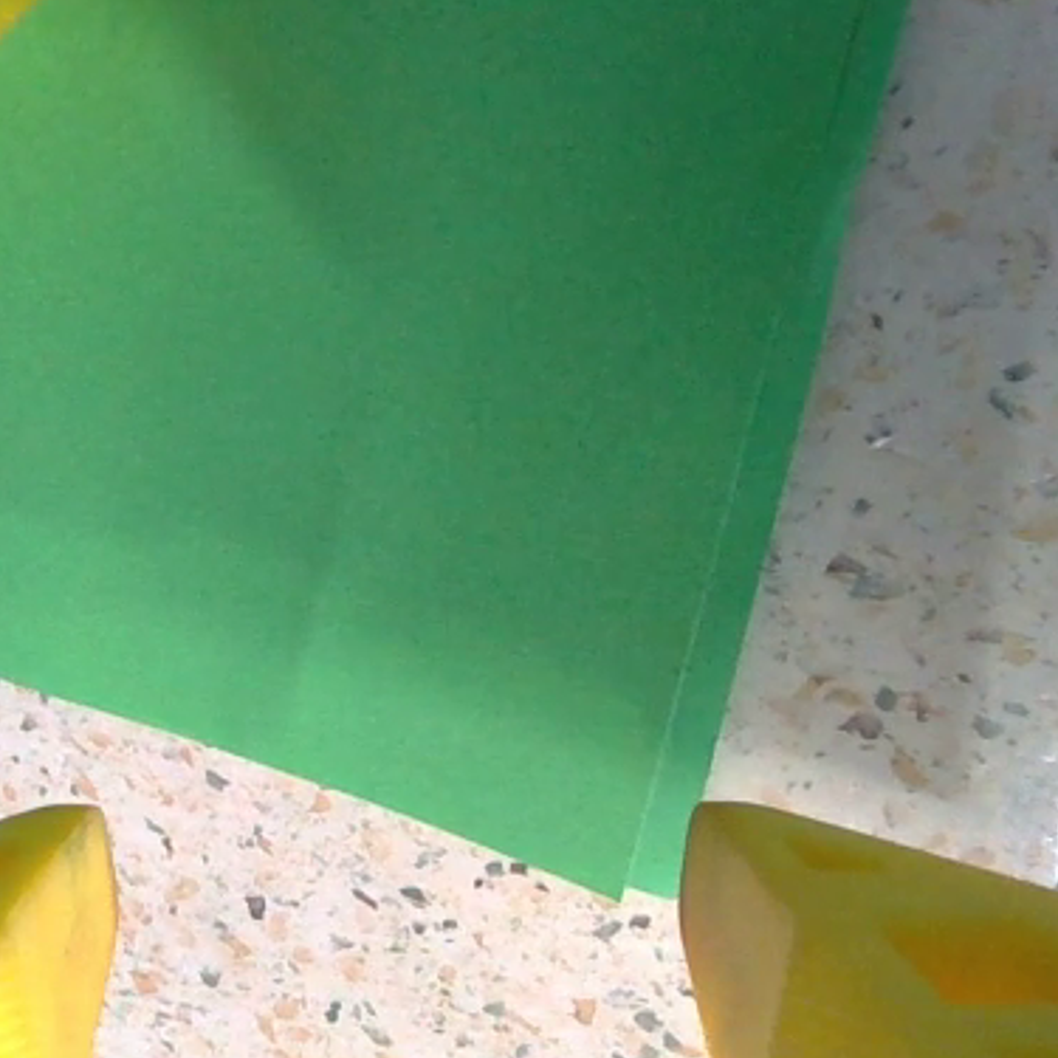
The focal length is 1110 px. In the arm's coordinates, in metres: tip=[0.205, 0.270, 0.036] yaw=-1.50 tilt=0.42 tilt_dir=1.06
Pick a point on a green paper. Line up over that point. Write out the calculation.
Green paper: pixel (379, 229)
Going straight down, the gripper lands at: (482, 722)
Error right in the picture ≈ -0.009 m
Error up in the picture ≈ 0.051 m
Picture right, in the arm's axes = (cos(yaw), sin(yaw)) = (cos(-1.50), sin(-1.50)) = (0.071, -0.997)
Picture up, in the arm's axes = (-sin(yaw), cos(yaw)) = (0.997, 0.071)
Move = error right × picture right + error up × picture up = -0.009 × (0.071, -0.997) + 0.051 × (0.997, 0.071) = (0.050, 0.013) m
Target = tip + move = (0.205, 0.270) + (0.050, 0.013) = (0.255, 0.283) m
Length of the move = √(0.050² + 0.013²) = 0.052 m
Lined up already (within 0.02 m)? 0.052 ≥ 0.02, so no
